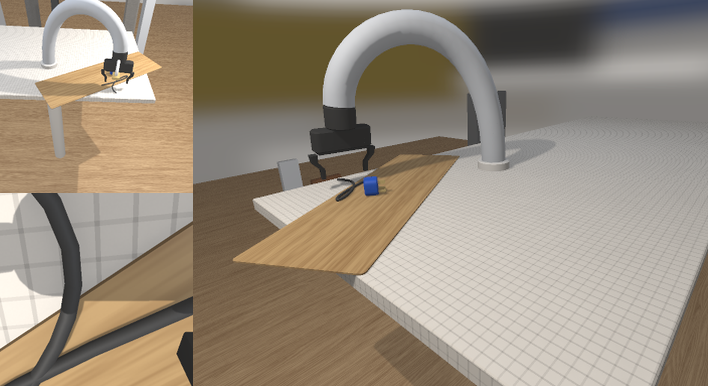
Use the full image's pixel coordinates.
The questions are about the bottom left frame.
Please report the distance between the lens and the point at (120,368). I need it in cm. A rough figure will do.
roughly 13 centimetres
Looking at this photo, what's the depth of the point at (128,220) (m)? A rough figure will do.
roughly 0.10 metres
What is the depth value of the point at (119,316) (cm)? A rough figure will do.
roughly 12 centimetres
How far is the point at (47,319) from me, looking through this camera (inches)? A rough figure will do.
roughly 4 inches
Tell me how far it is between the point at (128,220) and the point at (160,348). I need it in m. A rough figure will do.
roughly 0.06 metres
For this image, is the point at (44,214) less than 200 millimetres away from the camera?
yes
